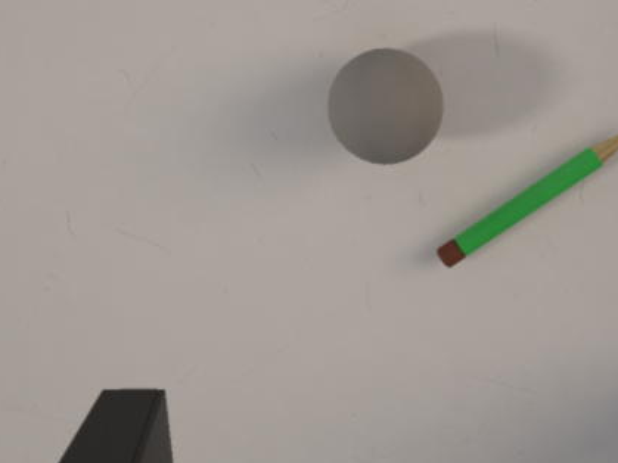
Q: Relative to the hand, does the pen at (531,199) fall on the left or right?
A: The pen at (531,199)? right.
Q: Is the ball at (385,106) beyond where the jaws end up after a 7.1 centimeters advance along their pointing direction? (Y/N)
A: Y
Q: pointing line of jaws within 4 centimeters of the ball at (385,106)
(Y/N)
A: Y
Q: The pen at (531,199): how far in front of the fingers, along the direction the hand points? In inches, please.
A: Something like 5.7 inches.
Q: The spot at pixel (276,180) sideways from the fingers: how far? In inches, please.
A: 1.5 inches to the left, approximately.
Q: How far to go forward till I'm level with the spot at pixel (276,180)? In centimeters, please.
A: Something like 15.4 centimeters.
